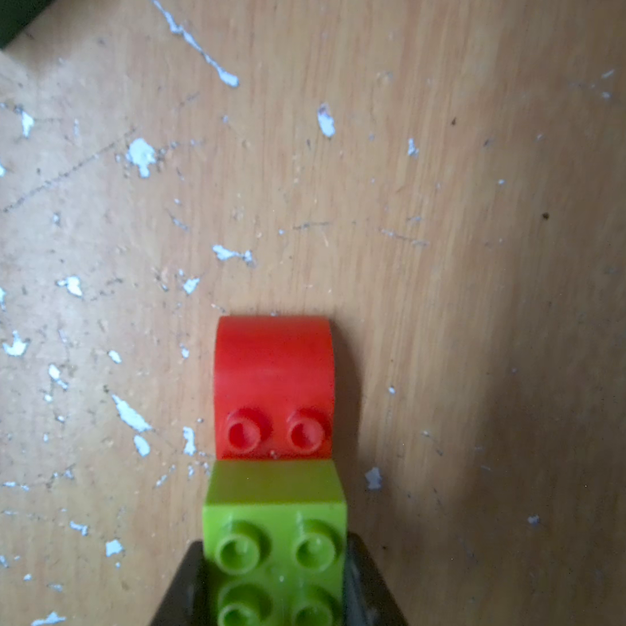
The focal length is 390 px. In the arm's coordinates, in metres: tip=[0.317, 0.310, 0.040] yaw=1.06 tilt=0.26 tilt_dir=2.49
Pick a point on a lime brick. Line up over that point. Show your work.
Lime brick: at (273, 537)
Going straight down, the gripper lands at: (264, 560)
Offset right in the image ≈ 0.002 m
Offset up in the image ≈ 0.014 m
Image right, in the arm's axes = (cos(yaw), sin(yaw)) = (cos(1.06), sin(1.06)) = (0.489, 0.872)
Image up, in the arm's axes = (-sin(yaw), cos(yaw)) = (-0.872, 0.489)
Move = offset right · image right + offset up · image up = 0.002 · (0.489, 0.872) + 0.014 · (-0.872, 0.489) = (-0.011, 0.009) m
New position = tip + move = (0.317, 0.310) + (-0.011, 0.009) = (0.306, 0.319) m
Length of the move = √((-0.011)² + 0.009²) = 0.014 m
Lined up to begin with (within 0.02 m)? 0.014 < 0.02, so yes
